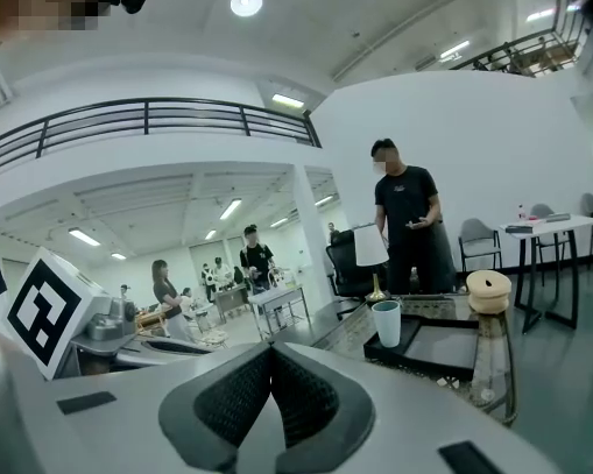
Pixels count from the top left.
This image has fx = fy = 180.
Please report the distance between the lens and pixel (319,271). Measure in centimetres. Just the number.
278.1
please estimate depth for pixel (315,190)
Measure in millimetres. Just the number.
5297
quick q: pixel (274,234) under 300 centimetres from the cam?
no
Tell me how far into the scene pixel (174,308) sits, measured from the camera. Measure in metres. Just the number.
1.707
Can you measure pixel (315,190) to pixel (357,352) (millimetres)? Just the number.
5130
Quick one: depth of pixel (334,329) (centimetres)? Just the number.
68.2
